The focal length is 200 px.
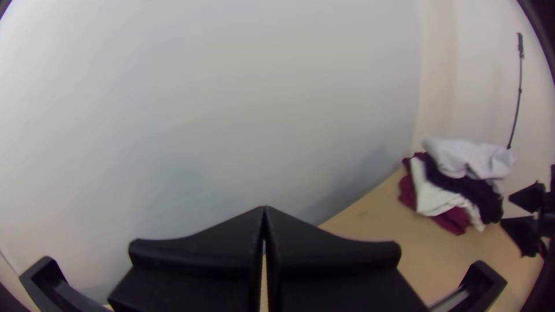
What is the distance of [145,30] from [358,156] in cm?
62.8

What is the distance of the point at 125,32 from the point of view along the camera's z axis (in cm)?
20.9

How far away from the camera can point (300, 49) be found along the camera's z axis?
354 mm

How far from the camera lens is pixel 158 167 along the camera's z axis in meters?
0.331

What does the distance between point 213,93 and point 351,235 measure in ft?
1.259

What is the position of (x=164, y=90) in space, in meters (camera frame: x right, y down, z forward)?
(-0.162, -0.114, 0.284)

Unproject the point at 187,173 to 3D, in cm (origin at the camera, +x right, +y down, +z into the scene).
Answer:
(-14.6, 2.6, 36.2)

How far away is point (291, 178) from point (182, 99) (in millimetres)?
307

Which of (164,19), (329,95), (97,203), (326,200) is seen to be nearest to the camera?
(164,19)

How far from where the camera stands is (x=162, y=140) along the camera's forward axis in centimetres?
31.7

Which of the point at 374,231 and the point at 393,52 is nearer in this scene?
the point at 374,231

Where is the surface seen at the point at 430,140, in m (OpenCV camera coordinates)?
(0.427, -0.051, 0.373)

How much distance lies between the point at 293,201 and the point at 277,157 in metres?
0.148

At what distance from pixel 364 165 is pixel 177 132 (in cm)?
57.1

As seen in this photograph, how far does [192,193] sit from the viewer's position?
0.382m

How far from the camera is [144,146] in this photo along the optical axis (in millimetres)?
306

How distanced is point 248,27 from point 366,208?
0.454 m

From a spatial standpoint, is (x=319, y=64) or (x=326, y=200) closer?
(x=319, y=64)

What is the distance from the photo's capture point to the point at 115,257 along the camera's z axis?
347 mm

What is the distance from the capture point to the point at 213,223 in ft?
1.424

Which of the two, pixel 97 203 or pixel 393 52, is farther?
pixel 393 52

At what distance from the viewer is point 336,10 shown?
0.341 m

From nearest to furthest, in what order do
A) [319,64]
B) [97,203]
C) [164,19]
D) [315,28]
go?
[164,19] → [97,203] → [315,28] → [319,64]
